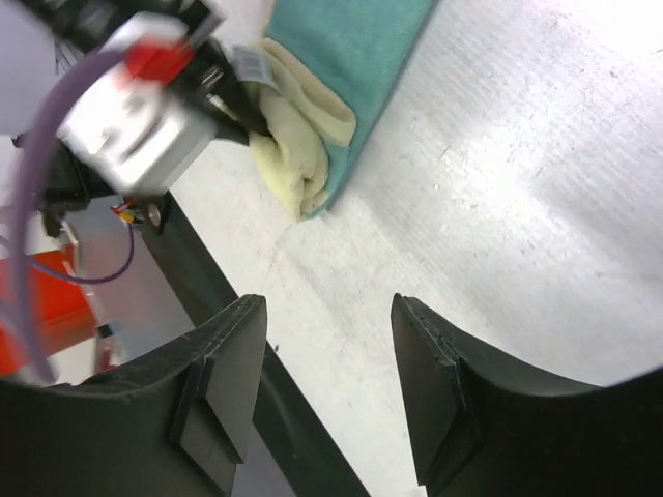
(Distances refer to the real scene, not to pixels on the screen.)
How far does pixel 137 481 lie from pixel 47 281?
1306mm

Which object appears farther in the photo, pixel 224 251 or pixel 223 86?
pixel 224 251

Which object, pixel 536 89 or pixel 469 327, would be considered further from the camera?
pixel 469 327

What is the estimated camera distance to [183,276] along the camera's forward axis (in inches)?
21.17

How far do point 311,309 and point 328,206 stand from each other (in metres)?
0.10

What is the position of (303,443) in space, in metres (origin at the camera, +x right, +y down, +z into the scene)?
(-0.028, 0.210, 0.432)

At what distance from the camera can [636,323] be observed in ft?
0.62

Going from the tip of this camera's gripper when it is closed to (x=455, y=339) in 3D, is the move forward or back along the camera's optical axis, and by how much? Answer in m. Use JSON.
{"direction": "back", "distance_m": 0.052}

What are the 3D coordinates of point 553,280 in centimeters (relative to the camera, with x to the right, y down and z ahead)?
(11.6, 1.7, 21.0)

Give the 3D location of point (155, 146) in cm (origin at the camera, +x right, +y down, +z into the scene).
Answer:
(-6.6, -3.8, 15.5)

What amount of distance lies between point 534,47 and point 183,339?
0.20 metres

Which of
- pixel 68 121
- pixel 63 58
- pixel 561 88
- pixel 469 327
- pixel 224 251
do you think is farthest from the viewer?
pixel 63 58

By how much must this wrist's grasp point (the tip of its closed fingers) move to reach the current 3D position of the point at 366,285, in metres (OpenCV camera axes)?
(0.030, 0.010, 0.157)

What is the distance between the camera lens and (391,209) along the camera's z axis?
0.27 meters

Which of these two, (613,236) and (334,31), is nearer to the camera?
(613,236)

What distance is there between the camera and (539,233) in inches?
8.22

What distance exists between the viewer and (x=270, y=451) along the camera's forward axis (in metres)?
0.49

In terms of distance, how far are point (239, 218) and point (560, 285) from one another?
29.2 centimetres

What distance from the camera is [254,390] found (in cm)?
13.6

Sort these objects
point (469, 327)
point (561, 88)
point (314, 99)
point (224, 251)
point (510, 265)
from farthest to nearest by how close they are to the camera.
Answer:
point (224, 251) → point (314, 99) → point (469, 327) → point (510, 265) → point (561, 88)

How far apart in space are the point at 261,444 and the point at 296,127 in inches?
15.82

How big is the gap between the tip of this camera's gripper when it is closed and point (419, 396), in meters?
0.05

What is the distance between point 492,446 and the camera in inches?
2.43

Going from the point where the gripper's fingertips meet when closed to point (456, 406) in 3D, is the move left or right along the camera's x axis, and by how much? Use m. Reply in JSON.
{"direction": "right", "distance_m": 0.027}

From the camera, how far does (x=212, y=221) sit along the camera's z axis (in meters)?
0.45

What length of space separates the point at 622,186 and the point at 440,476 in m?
0.16

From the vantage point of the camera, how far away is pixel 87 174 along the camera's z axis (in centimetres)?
50.6
